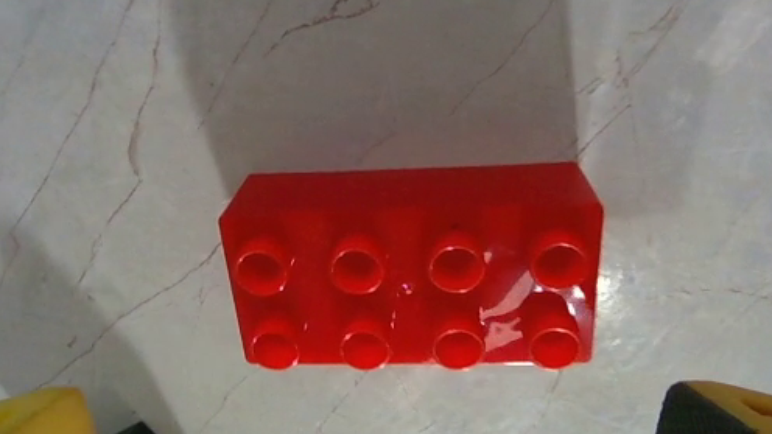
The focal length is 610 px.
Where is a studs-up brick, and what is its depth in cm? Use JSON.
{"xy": [452, 266], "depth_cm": 10.0}
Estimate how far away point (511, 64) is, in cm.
10.7
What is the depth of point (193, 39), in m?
0.11
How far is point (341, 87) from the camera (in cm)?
11.2
